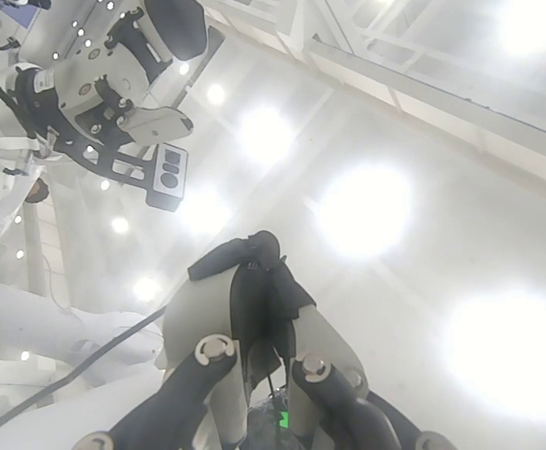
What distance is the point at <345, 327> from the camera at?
approximately 14.3 ft

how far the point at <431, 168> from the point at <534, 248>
approximately 4.6 ft

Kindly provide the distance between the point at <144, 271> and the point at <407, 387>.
approximately 14.3 ft

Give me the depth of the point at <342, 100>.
approximately 17.0 ft

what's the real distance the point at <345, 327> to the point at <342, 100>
approximately 10.4 ft

